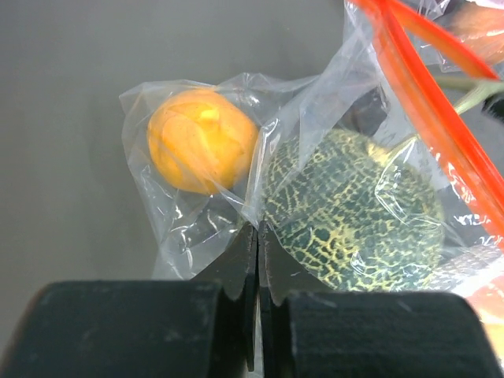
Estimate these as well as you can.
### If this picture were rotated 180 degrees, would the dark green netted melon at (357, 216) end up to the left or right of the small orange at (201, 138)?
left

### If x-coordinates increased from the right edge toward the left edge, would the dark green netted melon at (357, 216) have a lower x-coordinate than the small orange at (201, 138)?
yes

